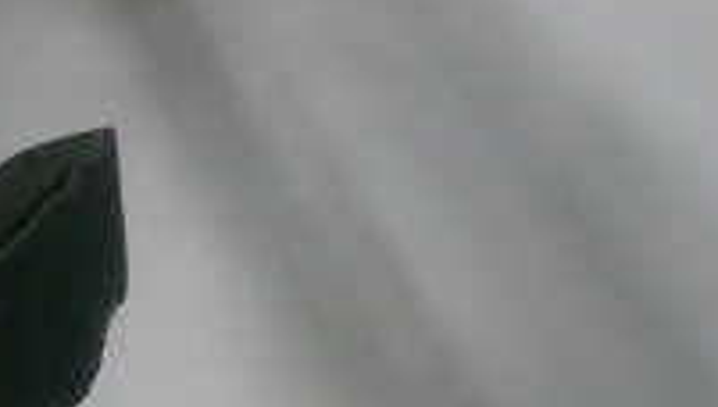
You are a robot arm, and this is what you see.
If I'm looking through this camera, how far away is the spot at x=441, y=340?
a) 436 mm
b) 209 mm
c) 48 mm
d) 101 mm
b
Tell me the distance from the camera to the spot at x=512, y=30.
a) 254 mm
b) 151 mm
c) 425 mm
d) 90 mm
a
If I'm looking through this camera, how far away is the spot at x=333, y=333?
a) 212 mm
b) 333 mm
a
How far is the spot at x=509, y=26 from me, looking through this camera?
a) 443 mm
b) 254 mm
b
